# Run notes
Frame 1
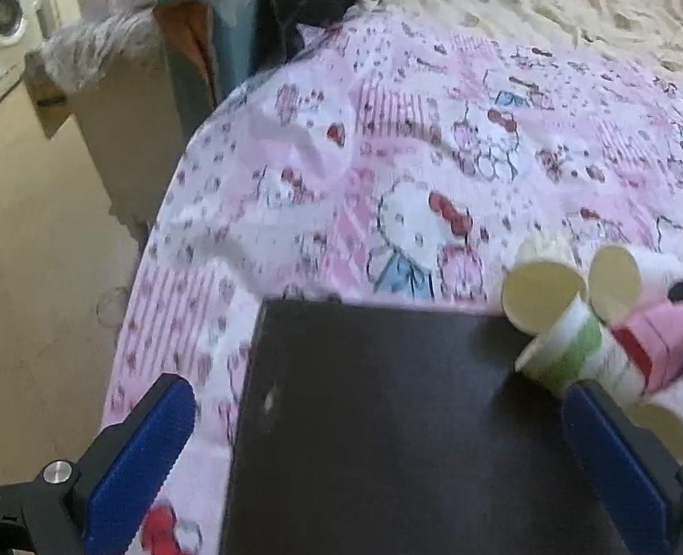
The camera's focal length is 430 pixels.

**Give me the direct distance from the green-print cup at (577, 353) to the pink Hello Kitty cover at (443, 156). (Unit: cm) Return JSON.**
{"value_cm": 29.4}

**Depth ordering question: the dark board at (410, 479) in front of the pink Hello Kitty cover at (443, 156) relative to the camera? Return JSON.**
{"value": true}

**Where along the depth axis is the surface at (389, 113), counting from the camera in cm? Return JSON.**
{"value_cm": 49.8}

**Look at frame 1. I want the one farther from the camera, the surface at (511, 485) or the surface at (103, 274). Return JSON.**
{"value": "surface at (103, 274)"}

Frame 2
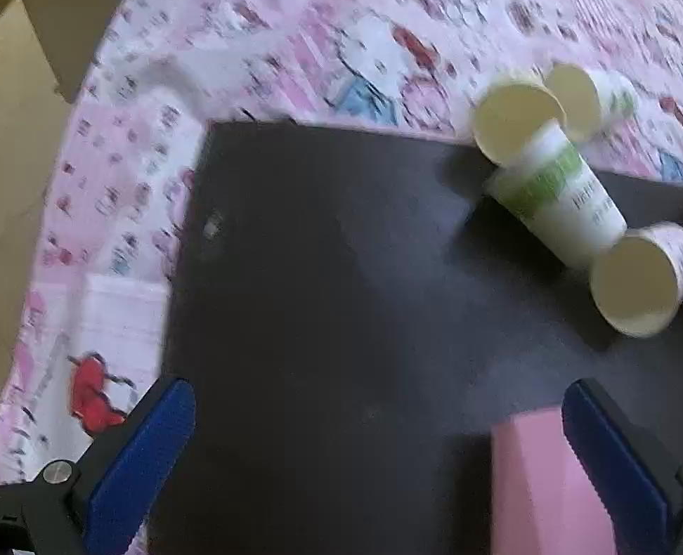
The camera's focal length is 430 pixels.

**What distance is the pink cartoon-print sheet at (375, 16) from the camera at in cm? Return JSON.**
{"value_cm": 34.8}

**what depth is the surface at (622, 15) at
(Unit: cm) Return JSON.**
{"value_cm": 43.1}

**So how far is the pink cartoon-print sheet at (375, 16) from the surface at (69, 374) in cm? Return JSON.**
{"value_cm": 37.7}

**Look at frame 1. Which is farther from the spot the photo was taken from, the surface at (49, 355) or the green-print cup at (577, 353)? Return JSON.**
{"value": "surface at (49, 355)"}

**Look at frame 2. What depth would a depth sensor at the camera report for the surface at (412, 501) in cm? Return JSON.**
{"value_cm": 20.7}

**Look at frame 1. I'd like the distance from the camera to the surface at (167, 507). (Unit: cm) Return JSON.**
{"value_cm": 23.8}

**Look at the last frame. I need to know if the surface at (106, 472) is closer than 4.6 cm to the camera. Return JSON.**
{"value": false}

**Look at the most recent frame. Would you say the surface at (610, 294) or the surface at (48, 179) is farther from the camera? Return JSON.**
{"value": "surface at (48, 179)"}

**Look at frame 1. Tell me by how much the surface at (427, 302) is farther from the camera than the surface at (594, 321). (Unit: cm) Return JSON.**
{"value_cm": 8.9}

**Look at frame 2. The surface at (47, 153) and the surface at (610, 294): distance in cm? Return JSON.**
{"value_cm": 114.5}

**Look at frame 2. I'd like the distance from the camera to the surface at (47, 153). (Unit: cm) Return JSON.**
{"value_cm": 86.2}

